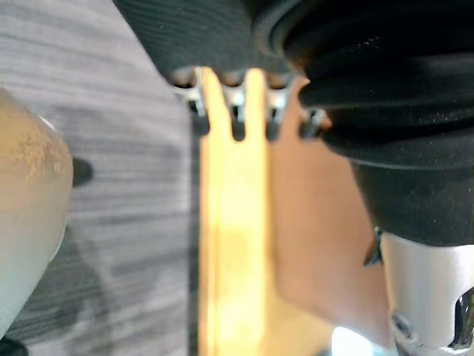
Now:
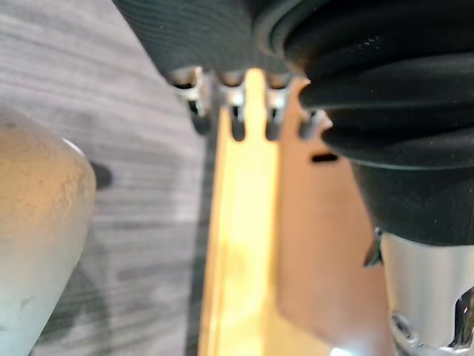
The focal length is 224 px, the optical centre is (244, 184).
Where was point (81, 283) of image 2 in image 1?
[73, 281]
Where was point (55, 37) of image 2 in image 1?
[20, 25]
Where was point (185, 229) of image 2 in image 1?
[177, 220]
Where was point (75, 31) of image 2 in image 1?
[40, 17]
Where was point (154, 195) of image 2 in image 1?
[141, 187]
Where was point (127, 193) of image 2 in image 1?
[112, 187]
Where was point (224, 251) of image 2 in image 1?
[216, 239]
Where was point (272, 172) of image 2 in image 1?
[262, 155]
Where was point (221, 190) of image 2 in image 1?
[209, 177]
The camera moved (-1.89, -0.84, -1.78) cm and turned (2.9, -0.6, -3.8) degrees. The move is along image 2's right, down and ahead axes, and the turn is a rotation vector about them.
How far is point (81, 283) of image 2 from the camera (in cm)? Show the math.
In image 1: (73, 281)
Lens distortion: small
With the camera's turn undone = (73, 281) rotated by (-2.9, 0.6, 3.8) degrees = (66, 282)
Parallax in x = 66 − 81 = -15 px
Pixels from centre = 66 − 244 = -178 px
Depth = (focal length × move right − pixels from centre × move ahead) ÷ parallax = (224 × (-1.89) − (-178) × (-1.78)) ÷ (-15) = (-423.36 − 316.84) ÷ (-15) = -740.2 ÷ (-15) = 49.3 cm
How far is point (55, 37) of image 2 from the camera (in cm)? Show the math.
In image 1: (20, 25)
Lens distortion: too large to triangulate
Depth ≈ 46.5 cm
